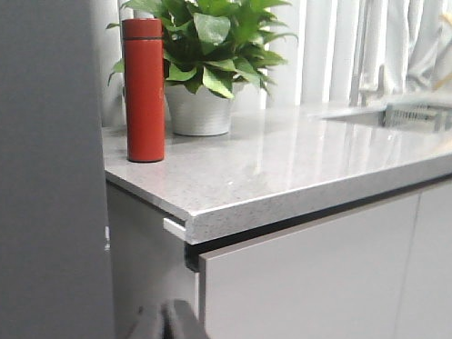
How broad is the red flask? 73 mm.
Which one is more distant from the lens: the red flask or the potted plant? The potted plant.
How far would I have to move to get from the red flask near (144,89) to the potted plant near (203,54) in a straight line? 200 mm.
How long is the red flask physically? 255 mm.
